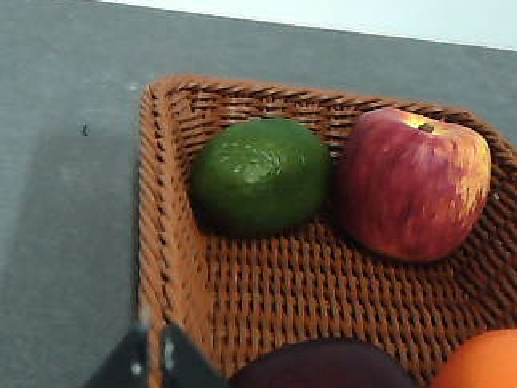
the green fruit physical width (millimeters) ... 73
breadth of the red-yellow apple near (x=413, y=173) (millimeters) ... 68
